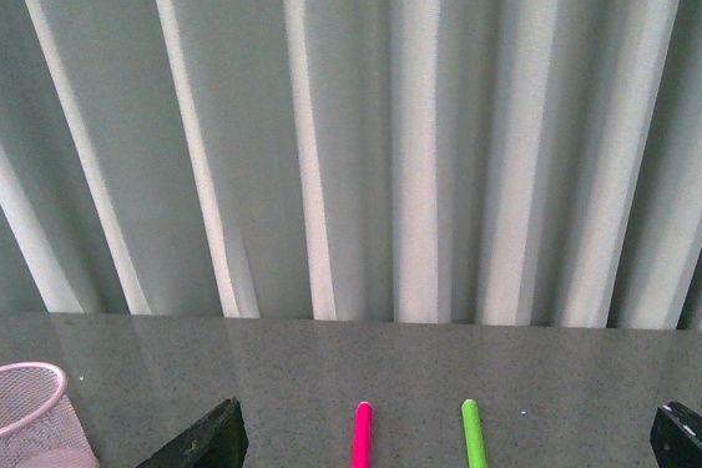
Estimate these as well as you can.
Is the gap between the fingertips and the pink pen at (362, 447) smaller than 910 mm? yes
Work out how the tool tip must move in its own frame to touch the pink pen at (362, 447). 42 mm left, 264 mm down, 245 mm forward
